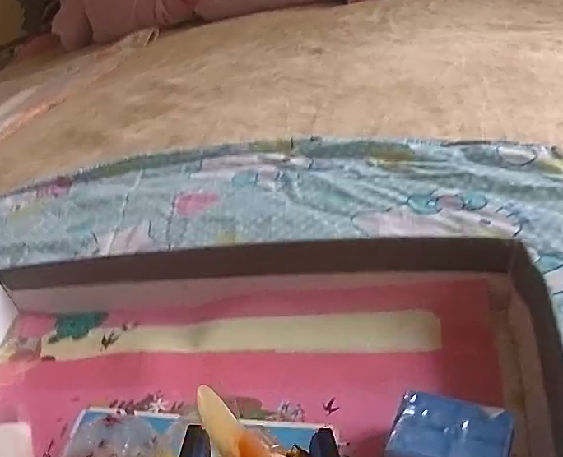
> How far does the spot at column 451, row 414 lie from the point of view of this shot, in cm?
Approximately 15.5 cm.
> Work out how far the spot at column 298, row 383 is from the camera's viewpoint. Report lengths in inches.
Approximately 8.3 in.
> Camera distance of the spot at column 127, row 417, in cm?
Approximately 20.3 cm.
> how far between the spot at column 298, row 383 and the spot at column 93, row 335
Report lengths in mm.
Approximately 126 mm.
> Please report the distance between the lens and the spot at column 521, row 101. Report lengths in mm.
Approximately 435 mm.
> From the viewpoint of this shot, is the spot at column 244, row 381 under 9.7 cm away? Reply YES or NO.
NO.
